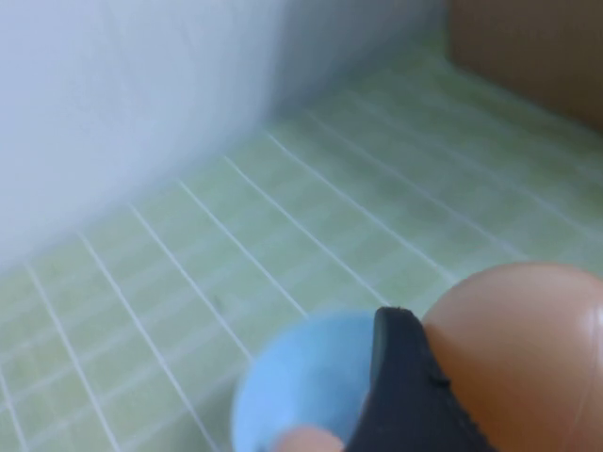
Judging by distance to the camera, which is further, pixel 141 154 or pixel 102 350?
pixel 141 154

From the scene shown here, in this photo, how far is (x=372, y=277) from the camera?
1.430ft

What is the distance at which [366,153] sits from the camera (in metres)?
0.55

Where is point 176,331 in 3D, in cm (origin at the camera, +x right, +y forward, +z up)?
(-9.5, 43.2, -7.6)

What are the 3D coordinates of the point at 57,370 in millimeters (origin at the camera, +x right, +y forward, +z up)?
(-181, 425, -102)

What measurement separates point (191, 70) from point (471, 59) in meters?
0.27

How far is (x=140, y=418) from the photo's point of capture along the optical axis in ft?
1.25

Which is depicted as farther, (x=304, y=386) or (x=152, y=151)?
(x=152, y=151)

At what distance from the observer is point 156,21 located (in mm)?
485

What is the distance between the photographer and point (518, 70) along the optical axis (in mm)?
524

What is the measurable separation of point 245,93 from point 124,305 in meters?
0.25

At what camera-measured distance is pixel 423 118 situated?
575mm

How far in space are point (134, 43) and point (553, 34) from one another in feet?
1.12

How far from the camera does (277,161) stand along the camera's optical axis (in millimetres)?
569

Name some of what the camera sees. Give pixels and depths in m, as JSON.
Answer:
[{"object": "egg", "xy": [528, 358], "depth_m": 0.098}, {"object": "bowl", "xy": [301, 386], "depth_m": 0.342}]

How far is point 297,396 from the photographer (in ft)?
1.12

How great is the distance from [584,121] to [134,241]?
40.9 cm

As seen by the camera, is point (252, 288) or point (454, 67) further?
point (454, 67)
